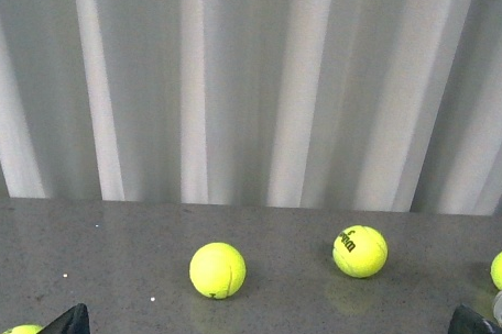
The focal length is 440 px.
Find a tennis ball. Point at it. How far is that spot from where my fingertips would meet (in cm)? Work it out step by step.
Where the fingertips would meet: pixel (263, 324), depth ≈ 10.2 cm
Tennis ball: pixel (217, 268), depth ≈ 50.7 cm
Forward = object depth − fingertip depth = 50.7 − 10.2 = 40.5 cm
Right of the fingertips ≈ -1.8 cm
Down from the fingertips ≈ 2.1 cm
Straight-line distance = √(forward² + right² + down²) = √(40.5² + (-1.8)² + 2.1²) = 40.6 cm
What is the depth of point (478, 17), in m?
0.61
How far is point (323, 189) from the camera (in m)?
0.74
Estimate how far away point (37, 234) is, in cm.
64.4
